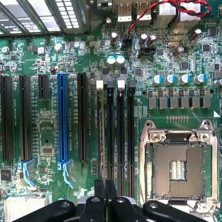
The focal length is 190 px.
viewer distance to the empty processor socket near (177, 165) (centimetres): 19
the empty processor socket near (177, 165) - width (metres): 0.05
